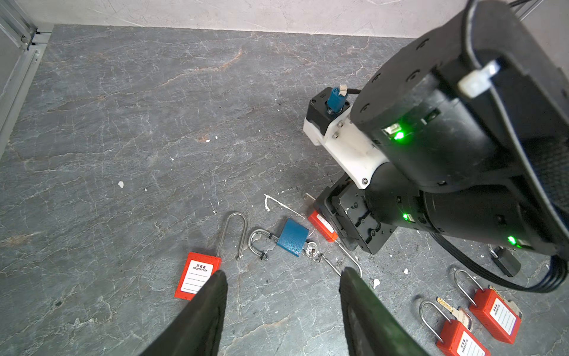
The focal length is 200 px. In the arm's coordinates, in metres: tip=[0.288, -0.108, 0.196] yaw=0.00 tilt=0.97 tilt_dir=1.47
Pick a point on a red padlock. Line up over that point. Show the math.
Red padlock: pixel (489, 308)
Spot straight below the gripper: (261, 284)
Gap right in the image ~ 0.305 m
Gap up in the image ~ -0.030 m
Image right, in the arm's axes = (cos(yaw), sin(yaw)) = (cos(0.00), sin(0.00)) = (1.000, 0.000)
Image up, in the arm's axes = (-sin(yaw), cos(yaw)) = (0.000, 1.000)
Move = gap right * image right + gap up * image up = 0.305 * (1.000, 0.000) + (-0.030) * (0.000, 1.000) = (0.305, -0.030) m
New position = tip + move = (0.288, -0.108) + (0.305, -0.030) = (0.593, -0.138) m
Distance to move = sqrt(0.305**2 + (-0.030)**2) = 0.306 m
Lined up before the move (within 0.02 m)? 0.306 >= 0.02, so no
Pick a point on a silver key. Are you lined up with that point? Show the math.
Silver key: pixel (459, 313)
Spot straight below the gripper: (261, 284)
Gap right in the image ~ 0.277 m
Gap up in the image ~ -0.037 m
Image right, in the arm's axes = (cos(yaw), sin(yaw)) = (cos(0.00), sin(0.00)) = (1.000, 0.000)
Image up, in the arm's axes = (-sin(yaw), cos(yaw)) = (0.000, 1.000)
Move = gap right * image right + gap up * image up = 0.277 * (1.000, 0.000) + (-0.037) * (0.000, 1.000) = (0.277, -0.037) m
New position = tip + move = (0.288, -0.108) + (0.277, -0.037) = (0.565, -0.145) m
Distance to move = sqrt(0.277**2 + (-0.037)**2) = 0.279 m
Lined up (within 0.02 m)? 0.279 >= 0.02, so no
